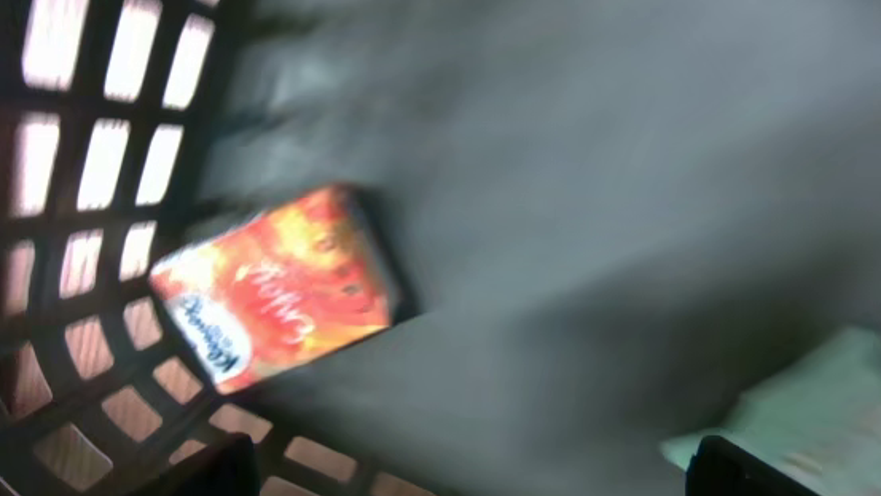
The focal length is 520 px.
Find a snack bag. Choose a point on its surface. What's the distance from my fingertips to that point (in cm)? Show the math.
Where the fingertips would meet: at (463, 464), depth ≈ 9.5 cm
Snack bag: at (276, 295), depth ≈ 18.0 cm
Ahead = object depth − fingertip depth = 18.0 − 9.5 = 8.5 cm
Right of the fingertips ≈ -6.6 cm
Down from the fingertips ≈ -2.9 cm
Total distance = √(ahead² + right² + down²) = √(8.5² + (-6.6)² + (-2.9)²) = 11.1 cm
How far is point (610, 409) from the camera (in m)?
0.210
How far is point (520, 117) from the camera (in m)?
0.185
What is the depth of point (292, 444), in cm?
20.3
